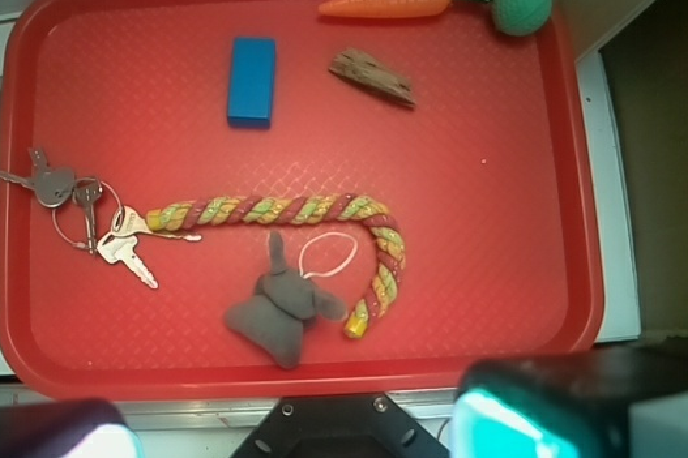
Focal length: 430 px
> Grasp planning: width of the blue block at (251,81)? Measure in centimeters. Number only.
3.1
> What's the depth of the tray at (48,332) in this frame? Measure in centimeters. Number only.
28.2
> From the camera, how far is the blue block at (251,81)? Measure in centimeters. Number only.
28.9
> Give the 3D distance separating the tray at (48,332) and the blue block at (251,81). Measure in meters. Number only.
0.217
